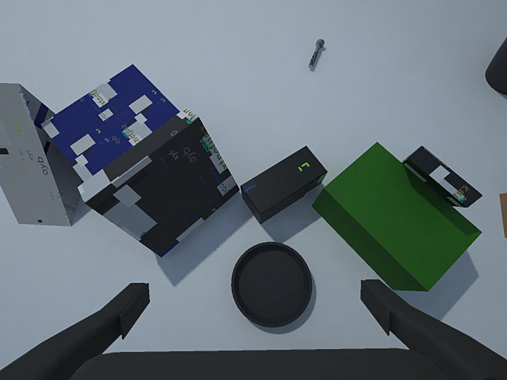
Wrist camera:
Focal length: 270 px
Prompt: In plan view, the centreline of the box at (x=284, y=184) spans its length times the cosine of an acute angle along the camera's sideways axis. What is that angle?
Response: Roughly 33°.

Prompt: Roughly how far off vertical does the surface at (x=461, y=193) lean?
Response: Roughly 63°.

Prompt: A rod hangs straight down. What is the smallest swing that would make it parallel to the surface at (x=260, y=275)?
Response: Roughly 90°.

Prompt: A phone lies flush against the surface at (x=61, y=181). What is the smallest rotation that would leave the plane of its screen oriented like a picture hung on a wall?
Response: Roughly 0°.

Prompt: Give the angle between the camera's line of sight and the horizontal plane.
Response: Roughly 70°.

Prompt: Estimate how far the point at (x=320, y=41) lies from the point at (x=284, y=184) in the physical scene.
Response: Roughly 7.8 inches.

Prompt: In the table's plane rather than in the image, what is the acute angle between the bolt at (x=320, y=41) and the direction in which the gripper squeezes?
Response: Roughly 67°.

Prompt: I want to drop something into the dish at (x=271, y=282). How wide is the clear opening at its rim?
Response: Roughly 2.5 inches.

